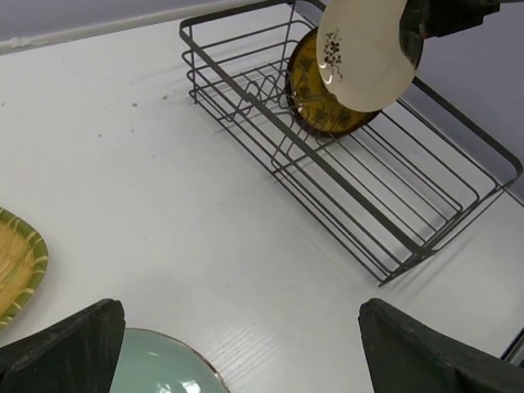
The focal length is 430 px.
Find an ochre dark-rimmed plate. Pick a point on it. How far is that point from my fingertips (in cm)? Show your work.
Where the fingertips would meet: at (241, 303), depth ~ 14.9 cm
Ochre dark-rimmed plate: at (315, 107), depth ~ 62.5 cm
Ahead = object depth - fingertip depth = 62.5 - 14.9 = 47.6 cm
Right of the fingertips ~ 8.9 cm
Down from the fingertips ~ -23.3 cm
Total distance = sqrt(ahead**2 + right**2 + down**2) = sqrt(47.6**2 + 8.9**2 + (-23.3)**2) = 53.7 cm
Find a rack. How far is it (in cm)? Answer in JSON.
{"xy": [393, 192], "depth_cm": 61.9}
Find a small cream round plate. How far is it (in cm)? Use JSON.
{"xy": [367, 71], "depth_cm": 53.2}
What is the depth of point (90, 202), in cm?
47.8
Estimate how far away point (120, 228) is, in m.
0.471
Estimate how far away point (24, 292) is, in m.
0.374
